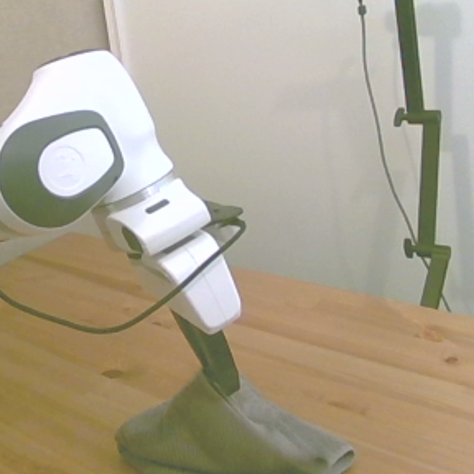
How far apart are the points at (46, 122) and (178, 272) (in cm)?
15.7
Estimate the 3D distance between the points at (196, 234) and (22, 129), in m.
0.165
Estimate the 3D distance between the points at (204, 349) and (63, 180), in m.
0.226
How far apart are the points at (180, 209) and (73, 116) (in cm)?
11.6
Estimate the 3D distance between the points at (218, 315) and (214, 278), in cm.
2.9
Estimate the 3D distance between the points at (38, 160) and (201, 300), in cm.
17.0
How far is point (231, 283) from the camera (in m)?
0.530
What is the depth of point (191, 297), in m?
0.520
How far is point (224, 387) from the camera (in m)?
0.624
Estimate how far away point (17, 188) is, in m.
0.483
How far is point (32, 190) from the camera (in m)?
0.485
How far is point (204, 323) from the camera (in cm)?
52.6
